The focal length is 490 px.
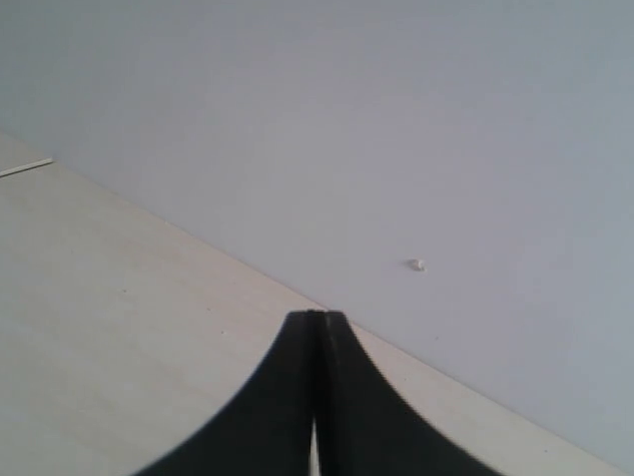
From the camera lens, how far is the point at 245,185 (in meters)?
0.649

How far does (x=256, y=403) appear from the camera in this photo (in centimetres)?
7.8

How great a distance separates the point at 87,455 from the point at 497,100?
0.512 metres

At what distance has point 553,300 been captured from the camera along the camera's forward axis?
25.15 inches

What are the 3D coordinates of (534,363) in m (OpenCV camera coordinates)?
(0.293, 0.168, 0.681)

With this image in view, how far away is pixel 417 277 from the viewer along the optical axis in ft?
2.165

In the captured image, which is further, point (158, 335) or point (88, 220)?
point (88, 220)

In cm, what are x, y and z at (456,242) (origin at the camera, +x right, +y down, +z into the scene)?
(17.7, 0.5, 63.0)

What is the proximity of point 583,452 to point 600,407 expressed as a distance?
0.084 meters

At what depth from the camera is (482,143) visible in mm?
575

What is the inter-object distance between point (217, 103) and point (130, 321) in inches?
11.20

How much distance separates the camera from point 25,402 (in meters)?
0.354

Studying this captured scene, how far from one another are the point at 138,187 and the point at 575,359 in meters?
0.630

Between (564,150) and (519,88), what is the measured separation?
0.293ft

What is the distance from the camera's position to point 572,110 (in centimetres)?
54.4

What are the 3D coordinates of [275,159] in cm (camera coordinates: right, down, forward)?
(-5.3, -10.0, 62.7)

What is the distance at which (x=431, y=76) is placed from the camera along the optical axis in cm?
55.3

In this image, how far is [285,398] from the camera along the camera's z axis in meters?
0.080

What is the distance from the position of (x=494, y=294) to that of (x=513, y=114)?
0.761ft

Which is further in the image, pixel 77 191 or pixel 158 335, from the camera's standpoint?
pixel 77 191
